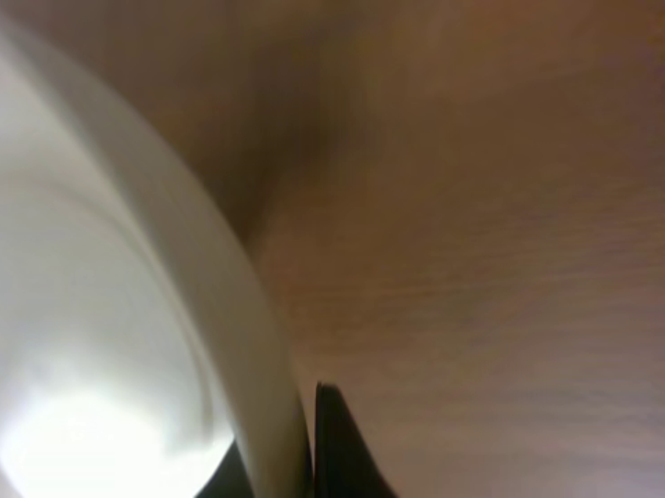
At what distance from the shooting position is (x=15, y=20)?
248 millimetres

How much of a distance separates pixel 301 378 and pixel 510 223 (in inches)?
4.30

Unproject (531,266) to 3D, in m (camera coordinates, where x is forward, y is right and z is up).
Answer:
(0.178, 0.075, -0.007)

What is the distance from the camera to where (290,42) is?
0.665 ft

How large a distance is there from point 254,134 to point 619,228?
0.151 m

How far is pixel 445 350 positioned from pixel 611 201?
0.082 metres

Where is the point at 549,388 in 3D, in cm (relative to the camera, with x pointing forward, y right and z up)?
(17.7, 8.1, -5.2)

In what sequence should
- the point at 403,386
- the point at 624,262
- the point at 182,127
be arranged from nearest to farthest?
1. the point at 624,262
2. the point at 403,386
3. the point at 182,127

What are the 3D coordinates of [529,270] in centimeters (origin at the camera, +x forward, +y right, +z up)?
(17.8, 7.4, -0.8)

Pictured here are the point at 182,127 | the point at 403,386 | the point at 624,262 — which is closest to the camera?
the point at 624,262

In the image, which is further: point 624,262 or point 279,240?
point 279,240

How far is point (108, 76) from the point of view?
23.1 centimetres

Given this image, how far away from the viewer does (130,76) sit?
0.227 meters

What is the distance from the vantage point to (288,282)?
0.204m

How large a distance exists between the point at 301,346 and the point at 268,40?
14.2 centimetres

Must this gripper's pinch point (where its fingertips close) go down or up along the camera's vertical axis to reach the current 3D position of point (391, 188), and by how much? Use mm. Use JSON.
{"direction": "up", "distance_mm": 60}

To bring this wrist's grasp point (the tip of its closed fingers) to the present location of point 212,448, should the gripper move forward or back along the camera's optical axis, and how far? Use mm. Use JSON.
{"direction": "forward", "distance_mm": 30}

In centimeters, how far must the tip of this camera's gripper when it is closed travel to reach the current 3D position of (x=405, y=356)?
10.5

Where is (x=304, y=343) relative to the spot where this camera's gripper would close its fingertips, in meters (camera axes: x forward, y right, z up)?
(0.108, -0.004, -0.008)

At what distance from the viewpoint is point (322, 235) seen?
20.0 centimetres

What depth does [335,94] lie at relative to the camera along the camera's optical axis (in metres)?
0.198

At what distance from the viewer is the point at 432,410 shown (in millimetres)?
188

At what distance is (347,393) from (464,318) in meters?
0.059

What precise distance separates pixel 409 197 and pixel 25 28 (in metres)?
0.246

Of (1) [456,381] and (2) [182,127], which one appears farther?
(2) [182,127]

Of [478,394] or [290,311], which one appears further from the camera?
[290,311]

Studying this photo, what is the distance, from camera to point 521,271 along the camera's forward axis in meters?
0.179
